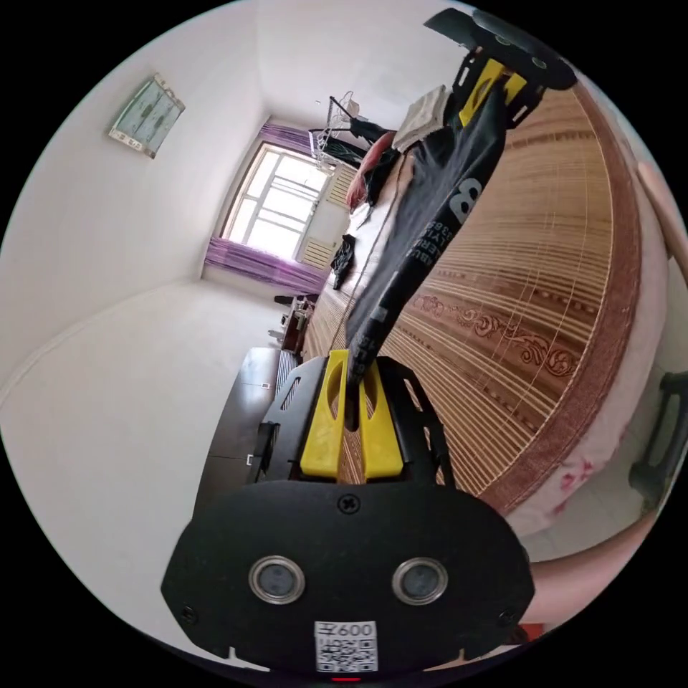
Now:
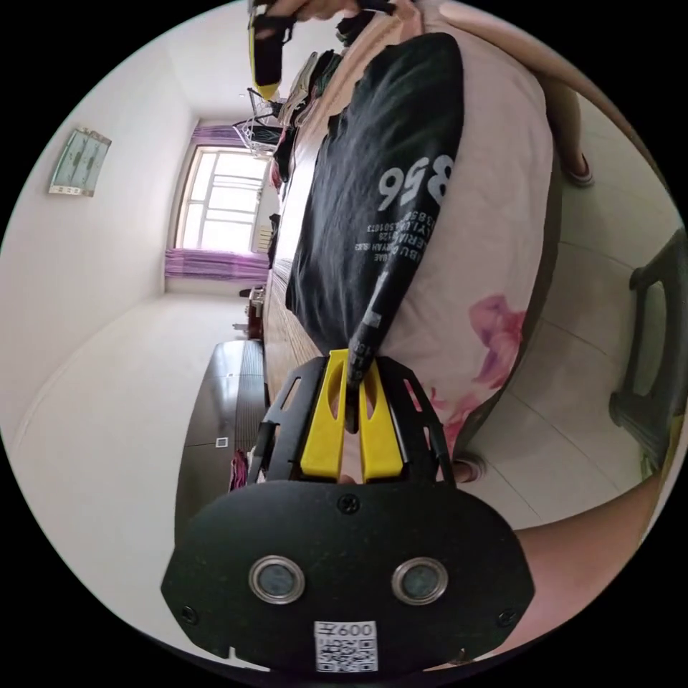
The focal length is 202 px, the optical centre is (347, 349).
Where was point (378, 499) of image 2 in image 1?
on the gripper
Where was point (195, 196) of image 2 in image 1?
[251, 191]
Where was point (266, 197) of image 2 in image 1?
[321, 210]
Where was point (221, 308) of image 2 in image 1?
[257, 310]
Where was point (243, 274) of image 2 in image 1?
[283, 280]
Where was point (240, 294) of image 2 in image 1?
[275, 299]
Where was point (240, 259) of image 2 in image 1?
[283, 265]
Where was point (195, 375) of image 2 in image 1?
[226, 376]
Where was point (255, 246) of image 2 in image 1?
[301, 255]
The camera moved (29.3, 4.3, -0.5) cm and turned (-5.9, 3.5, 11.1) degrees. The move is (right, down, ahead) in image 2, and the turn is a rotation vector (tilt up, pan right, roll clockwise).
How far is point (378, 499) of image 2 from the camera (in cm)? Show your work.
In image 1: it moves with the camera, so can't triangulate
Depth by eye: about 4.7 cm
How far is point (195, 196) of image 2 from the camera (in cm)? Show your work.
In image 1: (251, 191)
Lens distortion: too large to triangulate
Depth by eye: about 249.1 cm
